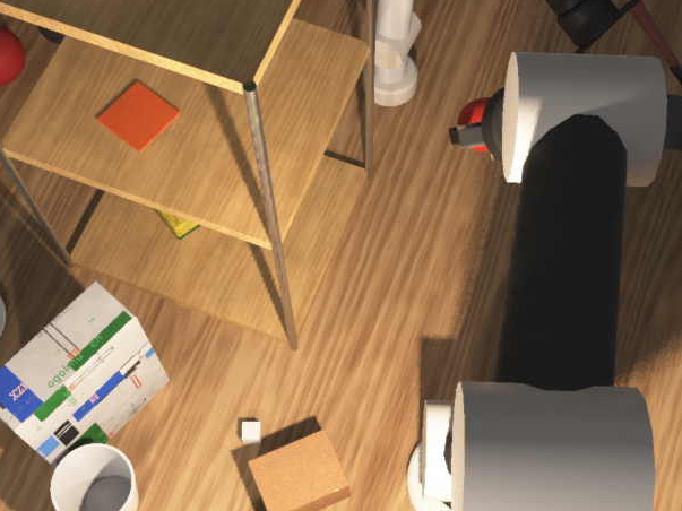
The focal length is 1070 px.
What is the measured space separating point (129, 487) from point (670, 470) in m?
0.628

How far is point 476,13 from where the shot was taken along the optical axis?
1512mm

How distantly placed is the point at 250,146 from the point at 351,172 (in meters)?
0.321

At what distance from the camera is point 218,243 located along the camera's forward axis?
4.441 feet

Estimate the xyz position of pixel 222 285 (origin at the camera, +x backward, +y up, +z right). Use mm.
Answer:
(-1330, -37, -146)

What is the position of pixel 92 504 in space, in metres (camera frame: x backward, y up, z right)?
(-1.234, -0.284, -0.283)

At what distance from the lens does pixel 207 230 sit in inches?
53.61

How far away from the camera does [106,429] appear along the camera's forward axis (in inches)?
48.78

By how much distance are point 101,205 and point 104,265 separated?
8.4 cm

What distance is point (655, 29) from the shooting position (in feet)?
4.026

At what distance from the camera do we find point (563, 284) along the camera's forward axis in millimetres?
702

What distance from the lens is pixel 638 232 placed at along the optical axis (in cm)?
136.7

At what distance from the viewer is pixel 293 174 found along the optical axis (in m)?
1.075

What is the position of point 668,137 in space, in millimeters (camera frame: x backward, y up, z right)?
(-1218, 136, 376)

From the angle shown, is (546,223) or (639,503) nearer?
(639,503)

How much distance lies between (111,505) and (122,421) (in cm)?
9.7

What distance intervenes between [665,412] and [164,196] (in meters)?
0.646

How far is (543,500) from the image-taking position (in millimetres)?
618

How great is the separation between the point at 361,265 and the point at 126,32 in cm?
60.4
